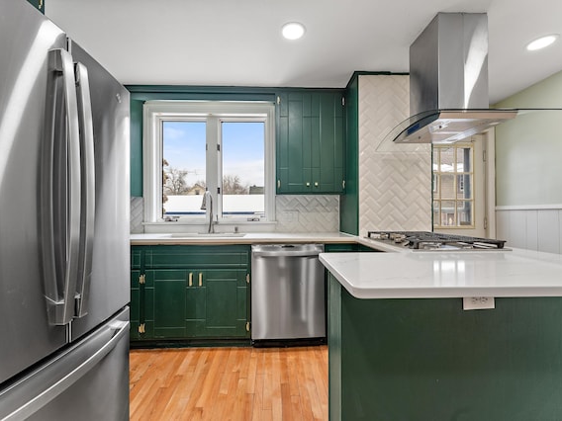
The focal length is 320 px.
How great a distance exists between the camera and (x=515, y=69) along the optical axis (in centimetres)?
277

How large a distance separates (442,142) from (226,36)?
1726 millimetres

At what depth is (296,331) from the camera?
271cm

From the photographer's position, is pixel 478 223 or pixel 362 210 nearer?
pixel 362 210

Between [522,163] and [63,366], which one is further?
[522,163]

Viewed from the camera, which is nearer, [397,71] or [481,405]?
[481,405]

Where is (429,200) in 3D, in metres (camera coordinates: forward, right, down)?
(2.88, 1.34, -0.09)

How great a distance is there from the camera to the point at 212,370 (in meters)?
2.33

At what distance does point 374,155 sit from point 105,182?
2.30m

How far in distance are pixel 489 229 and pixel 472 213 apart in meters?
0.24

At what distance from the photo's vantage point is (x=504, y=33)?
221 centimetres

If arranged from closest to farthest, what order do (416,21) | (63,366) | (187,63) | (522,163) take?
(63,366)
(416,21)
(187,63)
(522,163)

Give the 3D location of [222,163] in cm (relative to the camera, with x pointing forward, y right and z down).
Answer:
(351, -64, -51)

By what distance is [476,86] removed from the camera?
1949mm

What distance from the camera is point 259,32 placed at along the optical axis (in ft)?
7.26

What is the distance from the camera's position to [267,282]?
2.72m

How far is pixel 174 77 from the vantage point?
300cm

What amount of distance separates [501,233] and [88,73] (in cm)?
400

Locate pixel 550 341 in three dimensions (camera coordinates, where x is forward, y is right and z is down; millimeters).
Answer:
(1062, 896, 436)

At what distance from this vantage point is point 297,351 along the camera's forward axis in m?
2.65

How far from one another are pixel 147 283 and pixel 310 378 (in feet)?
5.01

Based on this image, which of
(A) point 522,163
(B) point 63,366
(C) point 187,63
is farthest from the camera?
(A) point 522,163

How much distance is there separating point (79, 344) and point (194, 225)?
2463 millimetres
